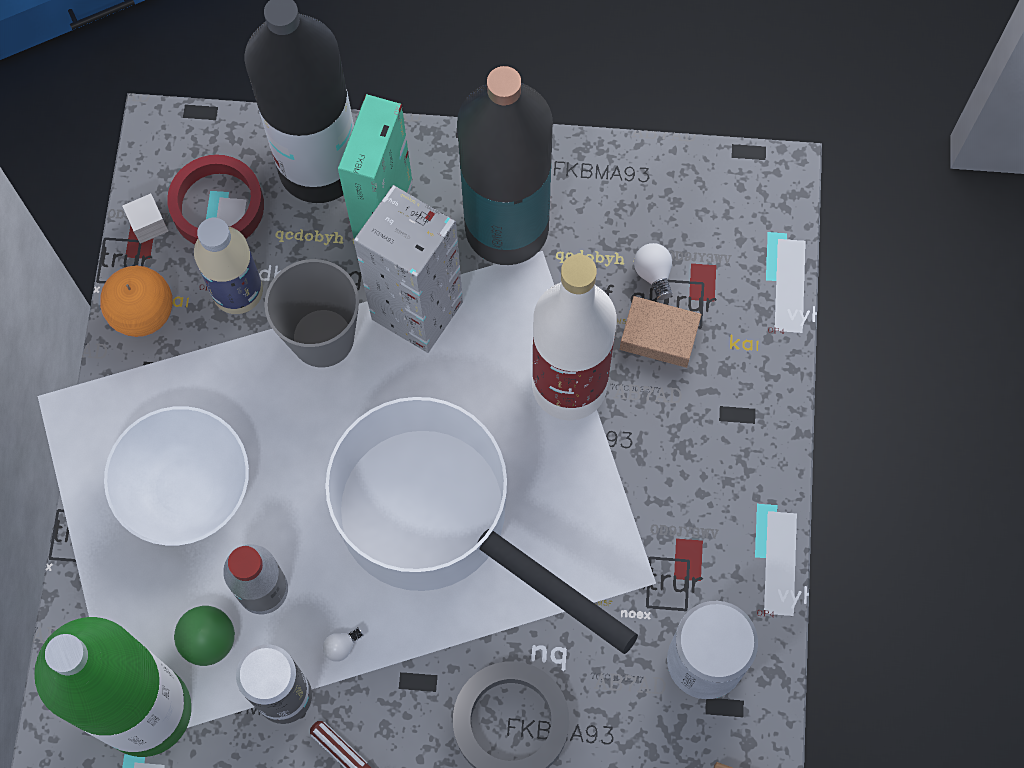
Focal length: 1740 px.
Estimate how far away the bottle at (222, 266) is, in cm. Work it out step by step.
Actual size: about 5.1 cm
Endpoints: (202, 275), (251, 256)
Apparent size = sqrt((251 - 202)^2 + (275 - 256)^2) = 53 px
Depth = focal length * actual size / apparent size = 1740 * 5.1 / 53 = 167.4 cm
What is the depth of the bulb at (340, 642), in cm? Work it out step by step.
Actual size: about 4.1 cm
Endpoints: (327, 657), (357, 626)
Apparent size = sqrt((357 - 327)^2 + (657 - 626)^2) = 43 px
Depth = focal length * actual size / apparent size = 1740 * 4.1 / 43 = 165.9 cm
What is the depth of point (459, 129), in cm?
159.1
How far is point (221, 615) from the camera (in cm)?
164.2
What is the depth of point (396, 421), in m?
1.703
